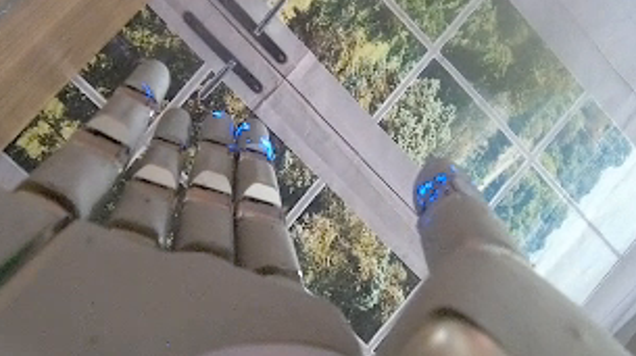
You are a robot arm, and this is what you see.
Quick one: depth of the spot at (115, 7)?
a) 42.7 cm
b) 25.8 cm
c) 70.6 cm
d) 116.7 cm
a) 42.7 cm
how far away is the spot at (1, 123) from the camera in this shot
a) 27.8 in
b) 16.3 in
b) 16.3 in
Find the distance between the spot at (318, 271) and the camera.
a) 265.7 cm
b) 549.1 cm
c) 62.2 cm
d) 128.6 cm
c) 62.2 cm
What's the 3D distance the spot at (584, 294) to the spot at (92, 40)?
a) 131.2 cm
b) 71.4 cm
b) 71.4 cm
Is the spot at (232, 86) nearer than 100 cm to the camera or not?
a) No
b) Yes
b) Yes
